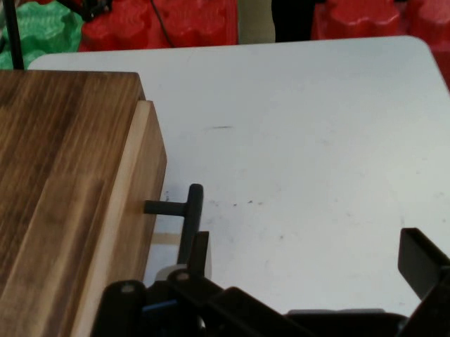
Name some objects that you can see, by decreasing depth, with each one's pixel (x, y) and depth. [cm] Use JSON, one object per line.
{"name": "red plastic block", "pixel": [131, 24], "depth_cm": 89.8}
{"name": "red plastic block", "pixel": [428, 20], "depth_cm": 82.3}
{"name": "wooden drawer box", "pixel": [81, 154], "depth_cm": 36.5}

